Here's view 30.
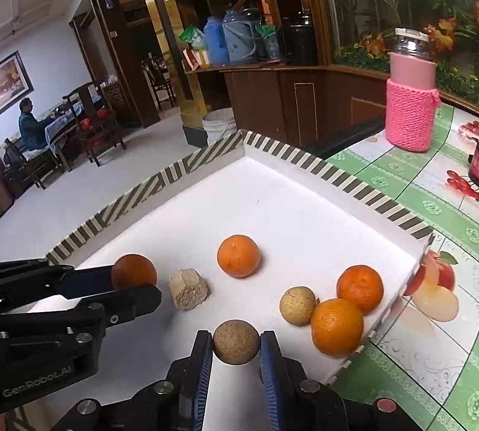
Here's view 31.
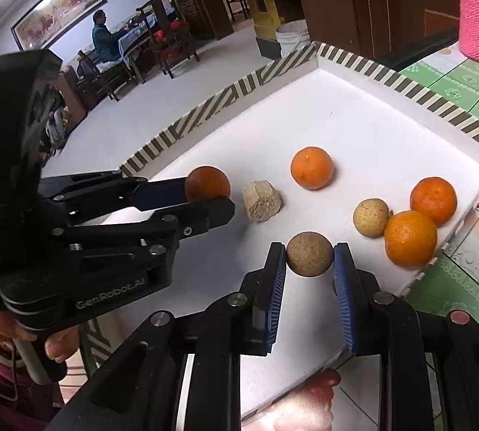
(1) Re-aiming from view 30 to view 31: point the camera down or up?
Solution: down
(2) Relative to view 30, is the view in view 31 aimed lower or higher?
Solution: lower
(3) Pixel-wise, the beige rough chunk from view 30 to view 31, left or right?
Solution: right
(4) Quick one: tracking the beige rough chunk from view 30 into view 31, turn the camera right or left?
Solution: right
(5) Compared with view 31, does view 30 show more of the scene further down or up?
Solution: up
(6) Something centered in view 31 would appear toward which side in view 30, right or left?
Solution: left
